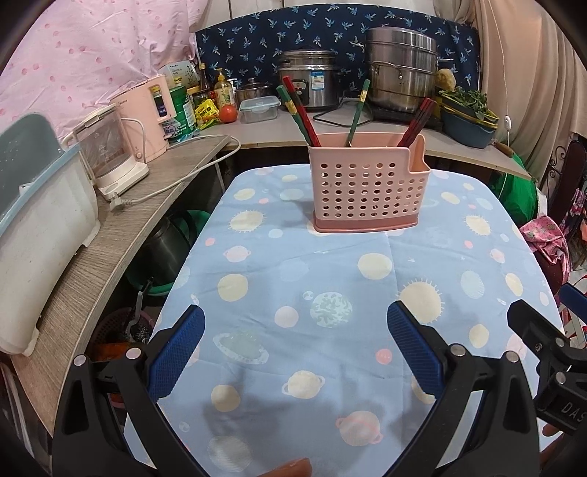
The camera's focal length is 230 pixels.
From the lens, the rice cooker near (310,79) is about 676 millimeters away.
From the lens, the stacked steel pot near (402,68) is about 513 millimeters away.
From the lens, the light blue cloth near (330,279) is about 302 millimeters away.
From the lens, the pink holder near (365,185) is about 303 millimeters away.
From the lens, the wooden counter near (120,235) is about 313 millimeters away.
